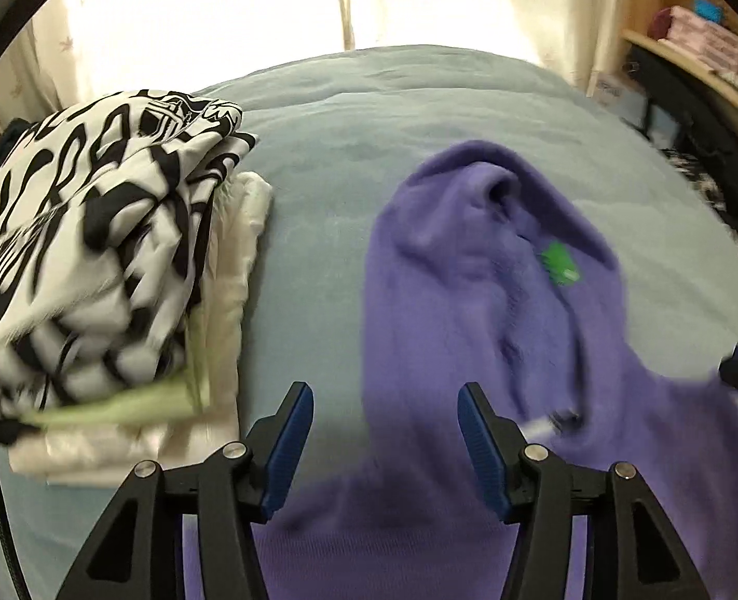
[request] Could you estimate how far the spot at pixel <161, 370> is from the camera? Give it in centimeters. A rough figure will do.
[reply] 11 cm
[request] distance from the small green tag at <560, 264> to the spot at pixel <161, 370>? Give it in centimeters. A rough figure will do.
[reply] 27 cm
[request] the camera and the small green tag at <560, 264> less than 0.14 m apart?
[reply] no
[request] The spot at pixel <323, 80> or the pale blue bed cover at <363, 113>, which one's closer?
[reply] the pale blue bed cover at <363, 113>
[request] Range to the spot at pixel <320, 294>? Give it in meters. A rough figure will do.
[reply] 0.25 m
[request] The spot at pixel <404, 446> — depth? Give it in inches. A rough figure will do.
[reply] 7 in
